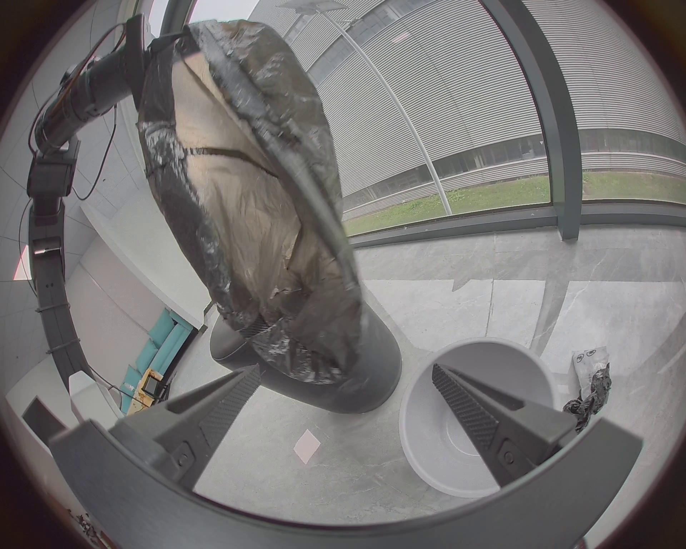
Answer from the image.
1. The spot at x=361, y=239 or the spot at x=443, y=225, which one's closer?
spot at x=443, y=225
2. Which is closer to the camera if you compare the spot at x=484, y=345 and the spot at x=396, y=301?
spot at x=484, y=345
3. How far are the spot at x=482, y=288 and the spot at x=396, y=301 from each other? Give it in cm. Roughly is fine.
32
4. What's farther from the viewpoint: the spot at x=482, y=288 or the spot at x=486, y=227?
spot at x=486, y=227
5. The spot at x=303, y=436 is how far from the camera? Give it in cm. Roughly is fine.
51
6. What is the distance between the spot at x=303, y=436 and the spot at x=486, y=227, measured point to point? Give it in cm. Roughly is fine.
106
